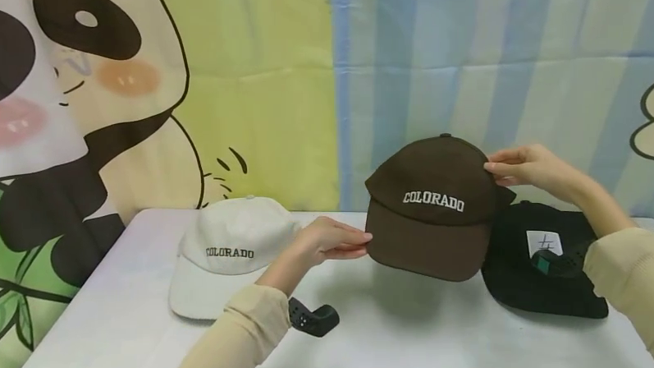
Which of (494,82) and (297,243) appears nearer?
(297,243)

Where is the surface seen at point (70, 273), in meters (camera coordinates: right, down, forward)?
(-0.418, 0.160, 0.643)

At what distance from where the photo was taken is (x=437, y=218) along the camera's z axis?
511 millimetres

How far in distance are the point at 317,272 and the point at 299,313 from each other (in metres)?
0.24

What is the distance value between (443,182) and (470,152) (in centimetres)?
6.5

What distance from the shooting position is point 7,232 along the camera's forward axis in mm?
550

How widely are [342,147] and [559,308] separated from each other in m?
0.42

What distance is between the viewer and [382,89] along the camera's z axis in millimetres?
584

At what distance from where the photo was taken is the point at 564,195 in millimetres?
445

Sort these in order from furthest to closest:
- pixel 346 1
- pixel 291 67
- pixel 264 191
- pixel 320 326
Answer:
pixel 264 191, pixel 291 67, pixel 346 1, pixel 320 326

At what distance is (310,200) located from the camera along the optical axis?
2.444 ft

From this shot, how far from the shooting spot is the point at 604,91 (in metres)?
0.59

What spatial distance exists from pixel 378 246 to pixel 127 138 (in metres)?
0.49

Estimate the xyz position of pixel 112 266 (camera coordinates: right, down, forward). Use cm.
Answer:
(-36.8, 15.5, 67.5)

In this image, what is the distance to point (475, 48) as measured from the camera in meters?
0.54

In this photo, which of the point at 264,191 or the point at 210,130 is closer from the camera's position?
the point at 210,130

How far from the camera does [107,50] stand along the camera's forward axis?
1.904 feet

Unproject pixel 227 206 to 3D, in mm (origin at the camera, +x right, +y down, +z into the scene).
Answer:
(-160, 40, 628)

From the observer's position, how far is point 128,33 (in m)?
0.56

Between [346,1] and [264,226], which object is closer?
[346,1]

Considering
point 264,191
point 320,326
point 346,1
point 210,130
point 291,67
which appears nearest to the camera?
point 320,326

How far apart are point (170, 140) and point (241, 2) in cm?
30.4

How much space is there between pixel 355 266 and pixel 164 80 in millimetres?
457
